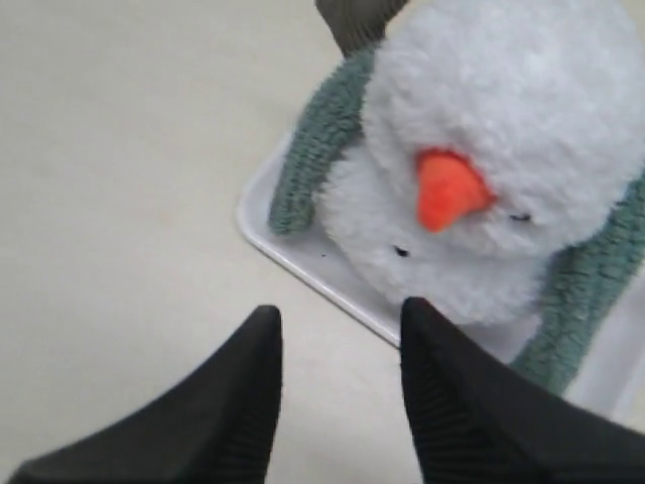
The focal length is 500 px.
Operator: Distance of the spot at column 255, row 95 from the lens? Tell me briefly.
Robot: Around 38 cm.
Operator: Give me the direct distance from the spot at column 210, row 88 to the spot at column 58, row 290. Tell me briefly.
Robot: Somewhere around 18 cm.
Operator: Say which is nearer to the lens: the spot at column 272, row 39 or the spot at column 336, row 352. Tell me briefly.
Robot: It's the spot at column 336, row 352.
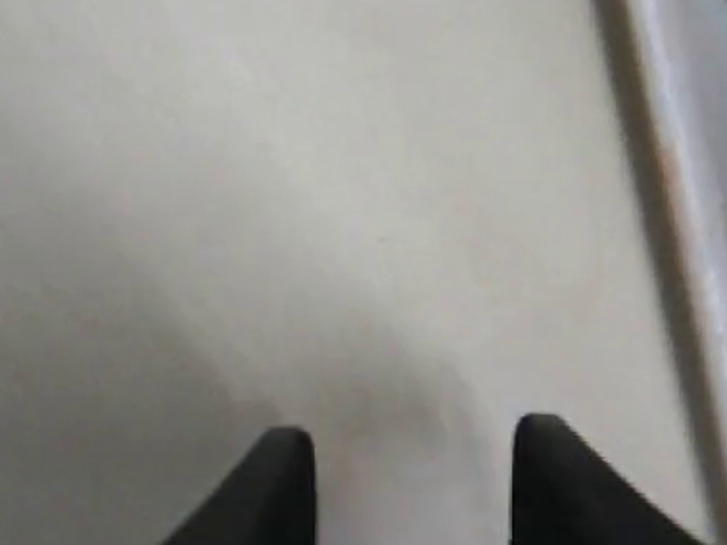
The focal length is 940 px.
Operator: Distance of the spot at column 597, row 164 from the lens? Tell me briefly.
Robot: Around 15 cm.
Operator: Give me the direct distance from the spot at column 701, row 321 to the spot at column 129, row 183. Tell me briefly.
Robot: Somewhere around 10 cm.
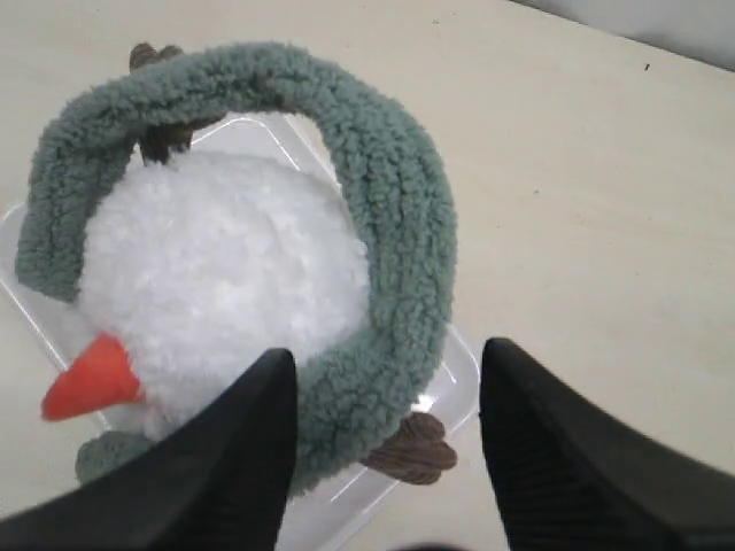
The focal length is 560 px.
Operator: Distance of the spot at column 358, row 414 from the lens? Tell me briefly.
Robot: Around 16 cm.
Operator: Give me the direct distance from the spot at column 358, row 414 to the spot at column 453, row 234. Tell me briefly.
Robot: Somewhere around 6 cm.
